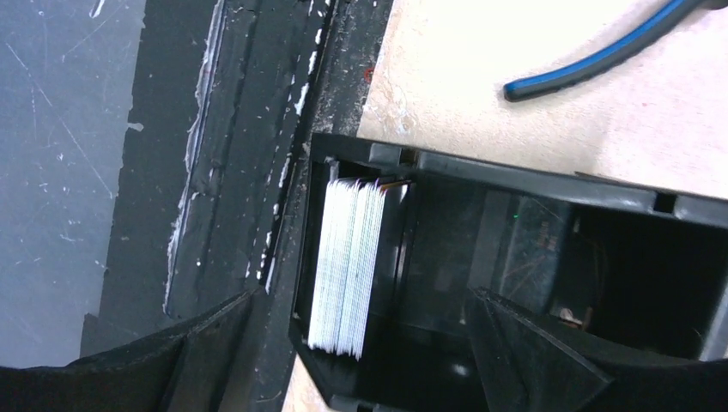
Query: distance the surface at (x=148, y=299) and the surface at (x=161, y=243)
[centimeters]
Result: 4.4 cm.
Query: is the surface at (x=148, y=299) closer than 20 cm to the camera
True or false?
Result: False.
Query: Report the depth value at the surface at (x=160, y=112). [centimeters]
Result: 23.5 cm.
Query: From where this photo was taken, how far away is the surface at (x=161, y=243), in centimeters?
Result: 25.1 cm.
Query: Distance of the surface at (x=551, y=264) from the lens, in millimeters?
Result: 211 mm.
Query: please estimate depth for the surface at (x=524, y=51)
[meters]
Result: 0.198 m.
